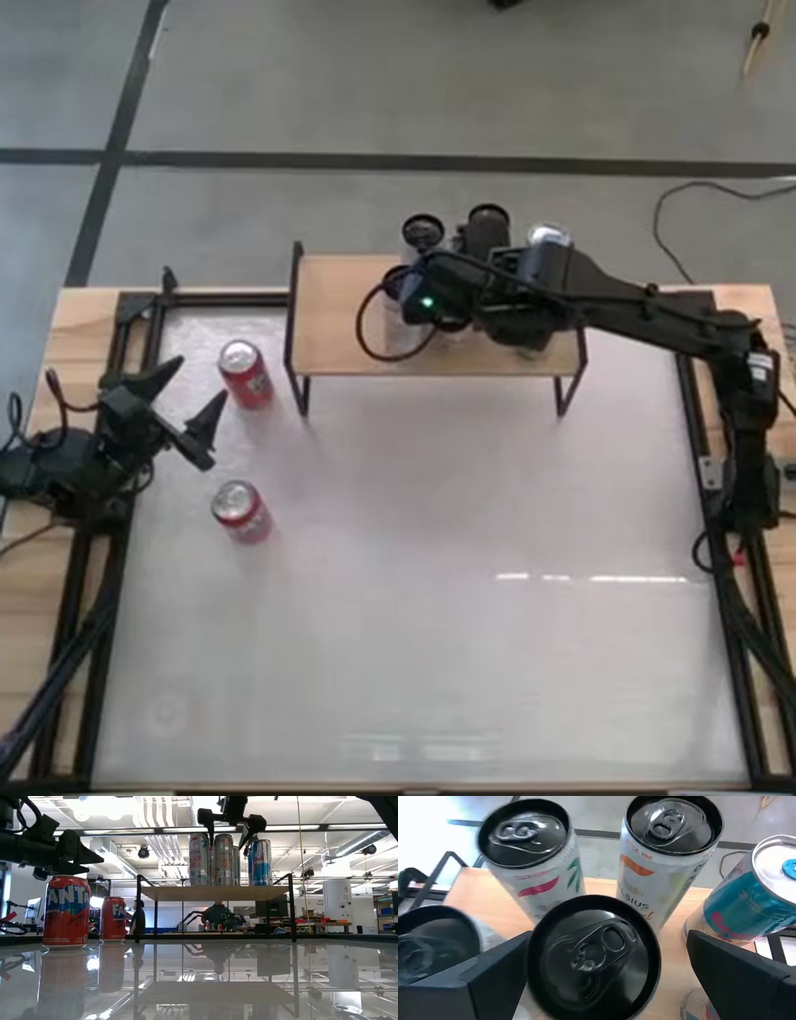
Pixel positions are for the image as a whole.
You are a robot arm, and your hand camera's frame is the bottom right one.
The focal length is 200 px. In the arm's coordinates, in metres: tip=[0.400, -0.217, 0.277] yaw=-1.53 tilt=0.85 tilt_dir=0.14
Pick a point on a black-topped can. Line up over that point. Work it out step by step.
Black-topped can: pixel (594, 954)
Spot straight below the gripper: (615, 942)
Offset right in the picture ≈ -0.009 m
Offset up in the picture ≈ -0.012 m
Picture right, in the arm's axes = (cos(yaw), sin(yaw)) = (cos(-1.53), sin(-1.53)) = (0.041, -0.999)
Picture up, in the arm's axes = (-sin(yaw), cos(yaw)) = (0.999, 0.041)
Move = offset right × picture right + offset up × picture up = -0.009 × (0.041, -0.999) + (-0.012) × (0.999, 0.041) = (-0.012, 0.008) m
New position = tip + move = (0.400, -0.217) + (-0.012, 0.008) = (0.388, -0.209) m
Length of the move = √((-0.012)² + 0.008²) = 0.014 m
Lined up to begin with (within 0.02 m)? 0.014 < 0.02, so yes
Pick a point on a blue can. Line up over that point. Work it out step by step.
Blue can: pixel (753, 889)
Spot straight below the gripper: (615, 942)
Offset right in the picture ≈ 0.084 m
Offset up in the picture ≈ 0.032 m
Picture right, in the arm's axes = (cos(yaw), sin(yaw)) = (cos(-1.53), sin(-1.53)) = (0.041, -0.999)
Picture up, in the arm's axes = (-sin(yaw), cos(yaw)) = (0.999, 0.041)
Move = offset right × picture right + offset up × picture up = 0.084 × (0.041, -0.999) + 0.032 × (0.999, 0.041) = (0.035, -0.083) m
New position = tip + move = (0.400, -0.217) + (0.035, -0.083) = (0.435, -0.300) m
Length of the move = √(0.035² + (-0.083)²) = 0.090 m
Lined up to begin with (within 0.02 m)? 0.090 ≥ 0.02, so no
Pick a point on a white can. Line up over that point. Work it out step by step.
White can: pixel (525, 852)
Spot straight below the gripper: (615, 942)
Offset right in the picture ≈ -0.045 m
Offset up in the picture ≈ 0.042 m
Picture right, in the arm's axes = (cos(yaw), sin(yaw)) = (cos(-1.53), sin(-1.53)) = (0.041, -0.999)
Picture up, in the arm's axes = (-sin(yaw), cos(yaw)) = (0.999, 0.041)
Move = offset right × picture right + offset up × picture up = -0.045 × (0.041, -0.999) + 0.042 × (0.999, 0.041) = (0.040, 0.047) m
New position = tip + move = (0.400, -0.217) + (0.040, 0.047) = (0.440, -0.170) m
Length of the move = √(0.040² + 0.047²) = 0.062 m
Lined up to begin with (within 0.02 m)? 0.062 ≥ 0.02, so no
